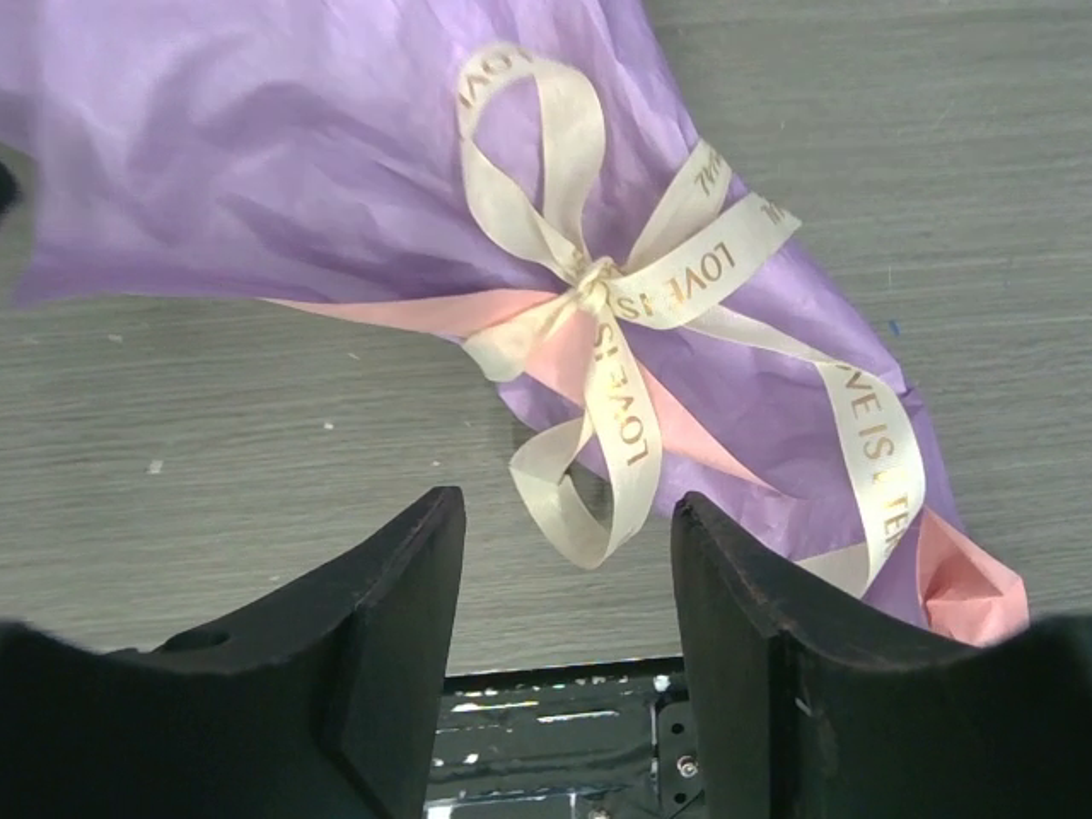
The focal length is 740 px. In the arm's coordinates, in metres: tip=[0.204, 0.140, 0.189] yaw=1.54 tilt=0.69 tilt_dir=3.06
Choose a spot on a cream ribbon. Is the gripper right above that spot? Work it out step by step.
Cream ribbon: at (705, 246)
Going straight down, the gripper lands at: (555, 396)
Gap right in the image: about 0.052 m
Gap up in the image: about 0.056 m
Image right, in the arm's axes = (cos(yaw), sin(yaw)) = (cos(1.54), sin(1.54)) = (0.031, 1.000)
Image up, in the arm's axes = (-sin(yaw), cos(yaw)) = (-1.000, 0.031)
Move = gap right * image right + gap up * image up = 0.052 * (0.031, 1.000) + 0.056 * (-1.000, 0.031) = (-0.054, 0.054) m
Goal = tip + move = (0.204, 0.140) + (-0.054, 0.054) = (0.150, 0.194) m
Length of the move = sqrt((-0.054)^2 + 0.054^2) = 0.076 m
Lined up (within 0.02 m)? 0.076 >= 0.02, so no
